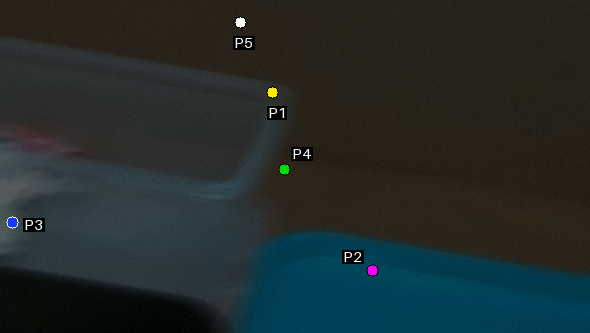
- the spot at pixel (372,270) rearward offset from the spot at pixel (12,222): 10.7 cm
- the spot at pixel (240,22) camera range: 58.3 cm
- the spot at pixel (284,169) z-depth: 59.5 cm
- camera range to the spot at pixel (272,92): 45.2 cm
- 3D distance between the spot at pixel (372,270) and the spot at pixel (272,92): 14.6 cm
